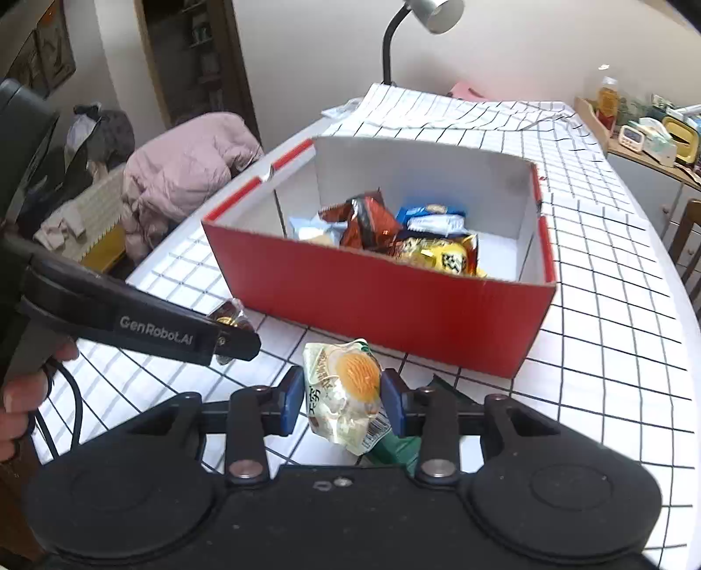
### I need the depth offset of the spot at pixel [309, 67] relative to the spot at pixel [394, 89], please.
About 173 mm.

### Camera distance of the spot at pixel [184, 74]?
About 2484 mm.

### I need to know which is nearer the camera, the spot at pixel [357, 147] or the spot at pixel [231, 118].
The spot at pixel [357, 147].

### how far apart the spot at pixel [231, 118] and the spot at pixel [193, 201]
About 375 mm.

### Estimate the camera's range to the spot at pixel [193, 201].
About 931 mm.

